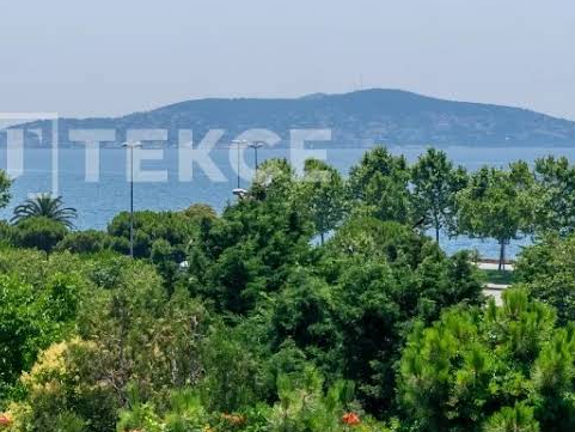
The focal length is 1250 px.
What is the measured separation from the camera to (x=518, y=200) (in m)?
73.5

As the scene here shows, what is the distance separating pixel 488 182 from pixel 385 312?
56211 mm

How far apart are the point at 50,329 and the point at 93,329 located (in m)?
4.04

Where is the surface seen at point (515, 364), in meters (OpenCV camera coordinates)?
(2.97, 1.94, 17.03)

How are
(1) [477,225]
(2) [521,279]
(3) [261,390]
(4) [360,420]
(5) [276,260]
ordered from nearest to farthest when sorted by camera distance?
(4) [360,420], (3) [261,390], (5) [276,260], (2) [521,279], (1) [477,225]

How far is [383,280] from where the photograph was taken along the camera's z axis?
23296mm

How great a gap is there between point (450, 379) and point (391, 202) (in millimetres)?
60331

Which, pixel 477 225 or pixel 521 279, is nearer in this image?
pixel 521 279

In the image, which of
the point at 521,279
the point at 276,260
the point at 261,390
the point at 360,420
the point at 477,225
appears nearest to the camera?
the point at 360,420

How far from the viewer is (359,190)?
80.7 m

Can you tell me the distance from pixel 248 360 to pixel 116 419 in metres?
2.41

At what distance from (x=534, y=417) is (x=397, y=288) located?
6.73 m

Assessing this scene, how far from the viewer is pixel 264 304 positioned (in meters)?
28.5

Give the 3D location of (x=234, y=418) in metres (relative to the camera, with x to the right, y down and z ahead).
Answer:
(-0.71, 2.67, 16.73)

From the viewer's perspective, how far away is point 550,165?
77473 millimetres

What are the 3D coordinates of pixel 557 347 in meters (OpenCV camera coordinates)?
(3.46, 1.69, 16.76)

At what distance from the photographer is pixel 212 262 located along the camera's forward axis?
108 feet

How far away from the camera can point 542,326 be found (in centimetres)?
1734

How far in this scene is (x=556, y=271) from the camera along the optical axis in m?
45.7

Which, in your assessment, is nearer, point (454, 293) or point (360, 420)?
point (360, 420)

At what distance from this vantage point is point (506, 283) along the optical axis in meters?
70.3

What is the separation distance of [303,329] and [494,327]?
351 inches

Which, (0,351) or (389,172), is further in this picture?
(389,172)
